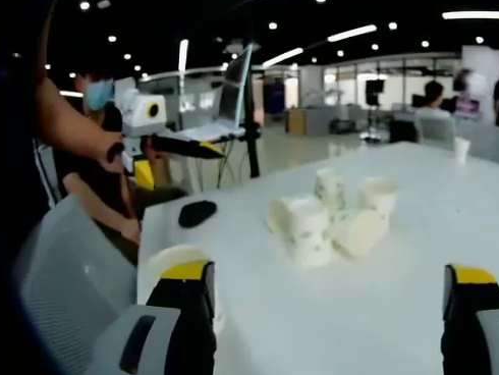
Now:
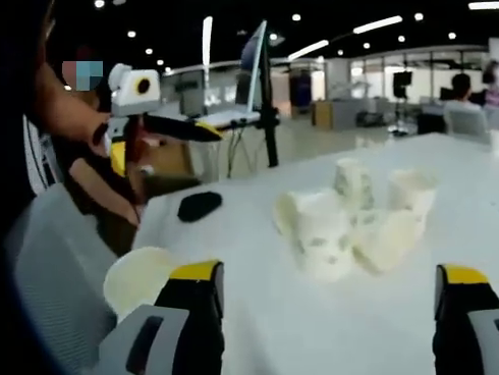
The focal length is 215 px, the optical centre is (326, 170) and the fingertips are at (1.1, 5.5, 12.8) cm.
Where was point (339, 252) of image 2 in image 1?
[322, 242]
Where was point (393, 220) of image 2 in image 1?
[361, 218]
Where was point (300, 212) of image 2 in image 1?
[292, 212]
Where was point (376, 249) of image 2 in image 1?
[349, 240]
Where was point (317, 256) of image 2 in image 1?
[305, 245]
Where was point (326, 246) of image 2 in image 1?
[312, 237]
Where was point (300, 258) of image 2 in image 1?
[291, 248]
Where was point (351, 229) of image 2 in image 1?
[330, 225]
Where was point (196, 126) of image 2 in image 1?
[200, 146]
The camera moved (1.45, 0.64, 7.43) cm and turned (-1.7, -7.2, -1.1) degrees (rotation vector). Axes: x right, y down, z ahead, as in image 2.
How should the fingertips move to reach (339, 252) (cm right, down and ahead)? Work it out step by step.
In image 1: (322, 242)
Lens distortion: small
Without the rotation = (322, 242) rotated by (1.7, 7.2, 1.1) degrees = (348, 235)
Disparity in y = 235 - 252 = -17 px
Pixels from centre = 235 - 170 = 65 px
Depth = (focal length × move down - pixels from centre × move ahead) / disparity = (215 × 0.64 - 65 × 7.43) / (-17) = (137.6 - 482.95) / (-17) = -345.35 / (-17) = 20.3 cm
Right of the camera ≈ 1.3 cm
Down from the camera ≈ 8.2 cm
Offset = (right, down, depth) - fingertips = (1.3, 8.2, 20.3) - (1.1, 5.5, 12.8) = (0.2, 2.7, 7.5) cm
Between the fingers? no
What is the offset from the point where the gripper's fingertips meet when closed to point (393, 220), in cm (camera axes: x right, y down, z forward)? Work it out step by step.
In image 1: (361, 218)
Lens distortion: small
Without the rotation = (361, 218) rotated by (1.7, 7.2, 1.1) degrees = (388, 214)
Disparity in y = 214 - 220 = -6 px, too small to triangulate
Depth ≈ 22.6 cm
Right of the camera ≈ 7.4 cm
Down from the camera ≈ 5.6 cm
Offset = (right, down, depth) - fingertips = (7.4, 5.6, 22.6) - (1.1, 5.5, 12.8) = (6.3, 0.1, 9.8) cm
Between the fingers? no
